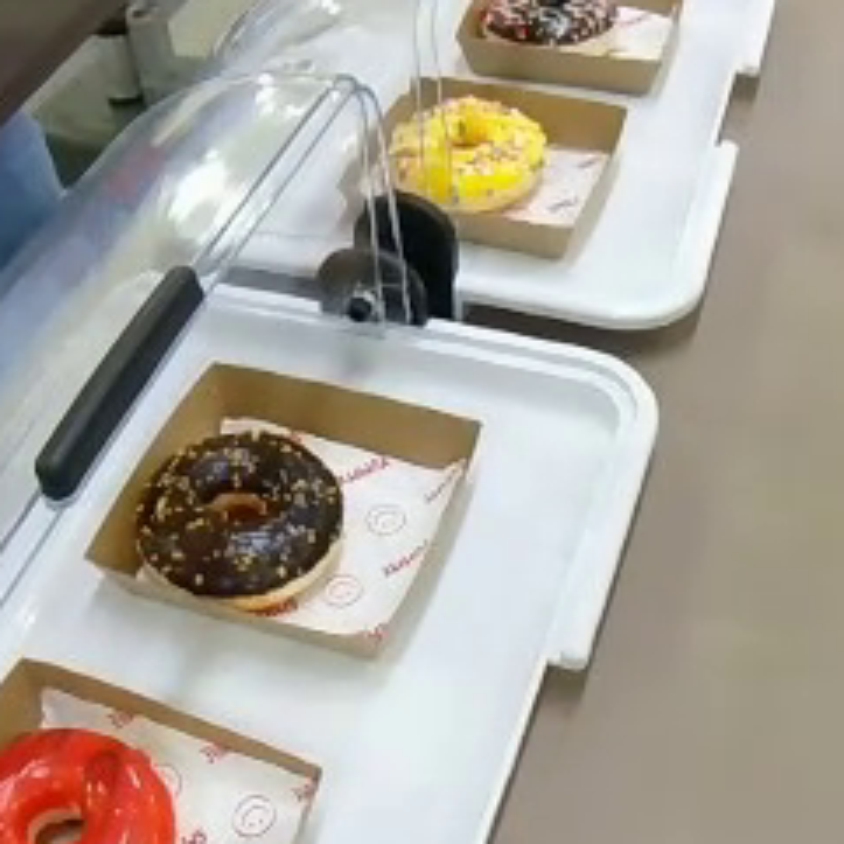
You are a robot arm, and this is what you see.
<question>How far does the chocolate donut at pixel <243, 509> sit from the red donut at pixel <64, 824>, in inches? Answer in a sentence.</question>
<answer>Measured in 3D, the distance from the red donut at pixel <64, 824> to the chocolate donut at pixel <243, 509> is 6.3in.</answer>
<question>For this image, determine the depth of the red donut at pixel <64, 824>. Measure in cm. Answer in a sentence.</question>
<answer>The red donut at pixel <64, 824> is at a depth of 45.5cm.</answer>
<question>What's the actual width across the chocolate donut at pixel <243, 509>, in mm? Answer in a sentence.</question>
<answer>Side to side, the width of the chocolate donut at pixel <243, 509> is about 90mm.</answer>
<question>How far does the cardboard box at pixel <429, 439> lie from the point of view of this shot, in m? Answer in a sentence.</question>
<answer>The range from the camera to the cardboard box at pixel <429, 439> is 0.591m.</answer>
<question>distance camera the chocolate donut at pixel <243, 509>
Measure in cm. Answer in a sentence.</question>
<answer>The z-distance from the camera to the chocolate donut at pixel <243, 509> is 54.7cm.</answer>
